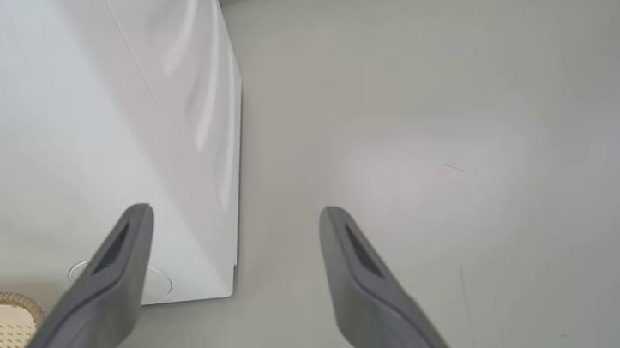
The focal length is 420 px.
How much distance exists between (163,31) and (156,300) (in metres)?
0.273

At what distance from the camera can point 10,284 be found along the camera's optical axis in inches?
15.22

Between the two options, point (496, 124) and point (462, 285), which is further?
point (496, 124)

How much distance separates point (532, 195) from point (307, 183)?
242 mm

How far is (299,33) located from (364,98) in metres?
0.250

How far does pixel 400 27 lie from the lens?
30.36 inches

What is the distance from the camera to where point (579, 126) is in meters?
0.547

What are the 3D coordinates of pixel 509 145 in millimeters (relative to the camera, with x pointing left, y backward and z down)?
(-230, -545, -35)

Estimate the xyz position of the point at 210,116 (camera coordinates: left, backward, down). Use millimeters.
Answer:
(109, -454, -64)

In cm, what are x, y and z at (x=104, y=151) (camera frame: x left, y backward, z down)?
(13.8, -26.3, -1.5)

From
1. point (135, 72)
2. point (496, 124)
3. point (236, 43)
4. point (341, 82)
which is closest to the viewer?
point (135, 72)

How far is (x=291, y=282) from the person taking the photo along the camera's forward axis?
1.513ft

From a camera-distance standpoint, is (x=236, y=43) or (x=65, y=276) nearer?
(x=65, y=276)

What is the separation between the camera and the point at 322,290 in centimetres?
45.2

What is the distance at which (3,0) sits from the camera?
0.182 m

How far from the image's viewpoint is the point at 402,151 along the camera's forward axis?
0.568 m

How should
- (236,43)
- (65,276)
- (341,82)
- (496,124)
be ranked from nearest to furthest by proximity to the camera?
1. (65,276)
2. (496,124)
3. (341,82)
4. (236,43)

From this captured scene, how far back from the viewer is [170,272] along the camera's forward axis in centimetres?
38.2

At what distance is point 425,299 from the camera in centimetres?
43.1

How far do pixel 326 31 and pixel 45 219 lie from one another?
0.630 m

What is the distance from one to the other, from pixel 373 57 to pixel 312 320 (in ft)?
1.508

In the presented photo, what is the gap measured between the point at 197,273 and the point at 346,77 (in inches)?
16.85
